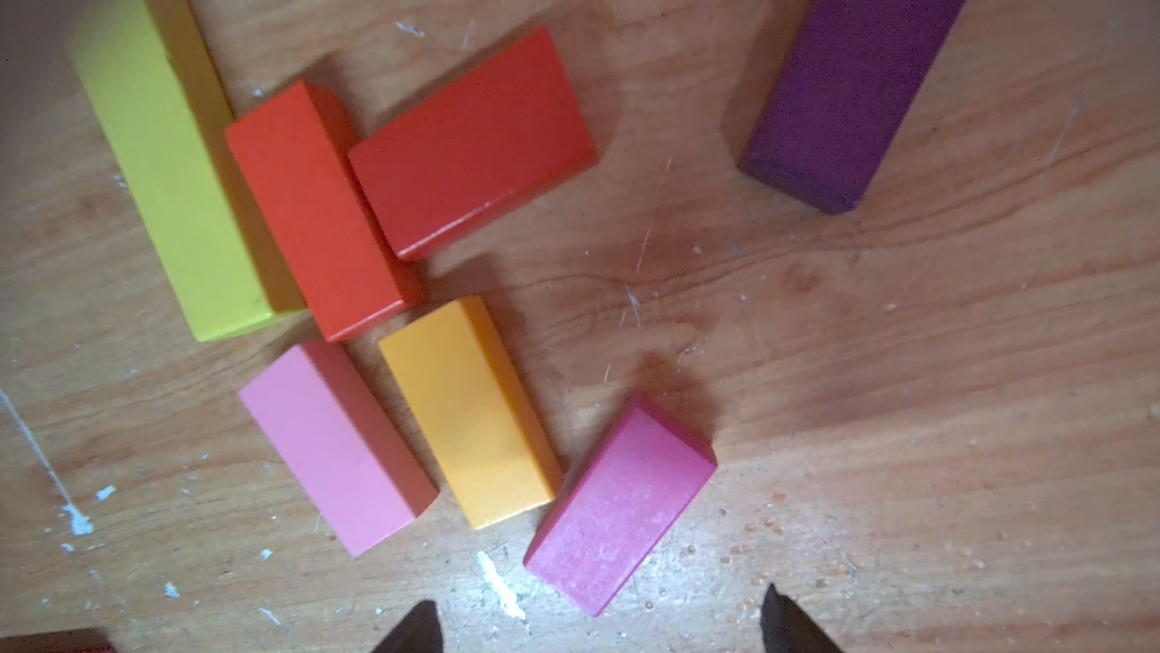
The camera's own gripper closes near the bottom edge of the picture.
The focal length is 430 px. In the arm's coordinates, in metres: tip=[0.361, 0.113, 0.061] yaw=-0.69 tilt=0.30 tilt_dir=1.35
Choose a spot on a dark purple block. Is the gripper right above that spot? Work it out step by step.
Dark purple block: at (866, 46)
Where the gripper would land: (621, 538)
Offset right in the picture ≈ 0.053 m
Offset up in the picture ≈ 0.118 m
Picture right, in the arm's axes = (cos(yaw), sin(yaw)) = (cos(-0.69), sin(-0.69)) = (0.771, -0.637)
Picture up, in the arm's axes = (-sin(yaw), cos(yaw)) = (0.637, 0.771)
Move = offset right · picture right + offset up · picture up = 0.053 · (0.771, -0.637) + 0.118 · (0.637, 0.771) = (0.116, 0.057) m
New position = tip + move = (0.361, 0.113) + (0.116, 0.057) = (0.477, 0.170) m
Length of the move = √(0.116² + 0.057²) = 0.129 m
Lined up (within 0.02 m)? 0.129 ≥ 0.02, so no
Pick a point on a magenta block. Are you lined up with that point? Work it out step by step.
Magenta block: at (652, 467)
Where the gripper would land: (621, 538)
Offset right in the picture ≈ 0.008 m
Offset up in the picture ≈ 0.022 m
Picture right, in the arm's axes = (cos(yaw), sin(yaw)) = (cos(-0.69), sin(-0.69)) = (0.771, -0.637)
Picture up, in the arm's axes = (-sin(yaw), cos(yaw)) = (0.637, 0.771)
Move = offset right · picture right + offset up · picture up = 0.008 · (0.771, -0.637) + 0.022 · (0.637, 0.771) = (0.020, 0.012) m
New position = tip + move = (0.361, 0.113) + (0.020, 0.012) = (0.381, 0.125) m
Length of the move = √(0.020² + 0.012²) = 0.023 m
Lined up (within 0.02 m)? 0.023 ≥ 0.02, so no
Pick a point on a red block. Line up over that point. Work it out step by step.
Red block: at (494, 140)
Where the gripper would land: (621, 538)
Offset right in the picture ≈ -0.034 m
Offset up in the picture ≈ 0.102 m
Picture right, in the arm's axes = (cos(yaw), sin(yaw)) = (cos(-0.69), sin(-0.69)) = (0.771, -0.637)
Picture up, in the arm's axes = (-sin(yaw), cos(yaw)) = (0.637, 0.771)
Move = offset right · picture right + offset up · picture up = -0.034 · (0.771, -0.637) + 0.102 · (0.637, 0.771) = (0.039, 0.100) m
New position = tip + move = (0.361, 0.113) + (0.039, 0.100) = (0.400, 0.213) m
Length of the move = √(0.039² + 0.100²) = 0.107 m
Lined up before moving (within 0.02 m)? 0.107 ≥ 0.02, so no
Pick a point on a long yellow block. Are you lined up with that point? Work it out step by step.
Long yellow block: at (138, 54)
Where the gripper would land: (621, 538)
Offset right in the picture ≈ -0.134 m
Offset up in the picture ≈ 0.126 m
Picture right, in the arm's axes = (cos(yaw), sin(yaw)) = (cos(-0.69), sin(-0.69)) = (0.771, -0.637)
Picture up, in the arm's axes = (-sin(yaw), cos(yaw)) = (0.637, 0.771)
Move = offset right · picture right + offset up · picture up = -0.134 · (0.771, -0.637) + 0.126 · (0.637, 0.771) = (-0.023, 0.183) m
New position = tip + move = (0.361, 0.113) + (-0.023, 0.183) = (0.338, 0.296) m
Length of the move = √((-0.023)² + 0.183²) = 0.184 m
Lined up (within 0.02 m)? 0.184 ≥ 0.02, so no
